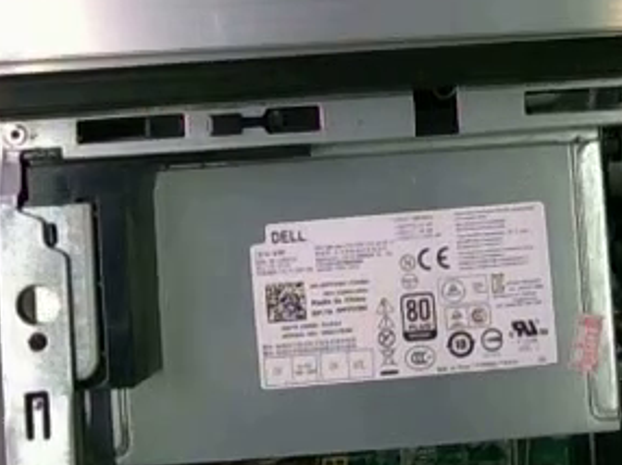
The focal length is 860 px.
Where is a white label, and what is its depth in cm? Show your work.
Location: (412, 292)
Edge pixels: (254, 308), (551, 282)
Apparent size = sqrt((551 - 254)^2 + (308 - 282)^2) = 298 px
Actual size ≈ 7.7 cm
Distance = focal length * actual size / apparent size = 860 * 7.7 / 298 = 22.2 cm
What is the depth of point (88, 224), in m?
0.208
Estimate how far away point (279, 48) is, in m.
0.380
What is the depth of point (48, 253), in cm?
20.6
